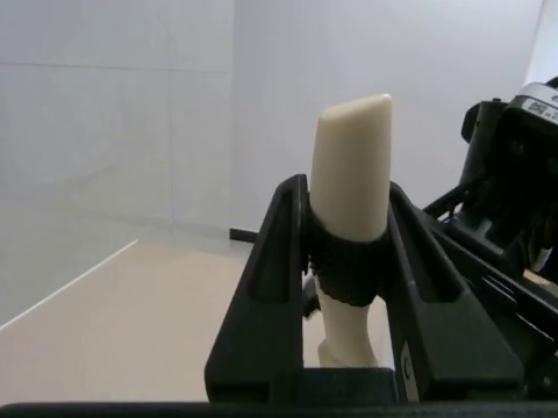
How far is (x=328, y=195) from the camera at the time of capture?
8.9 centimetres

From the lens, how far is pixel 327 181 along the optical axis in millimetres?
87

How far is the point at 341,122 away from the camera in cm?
8.1

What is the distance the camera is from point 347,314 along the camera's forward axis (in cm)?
11.0

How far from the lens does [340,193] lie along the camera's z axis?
3.43 inches
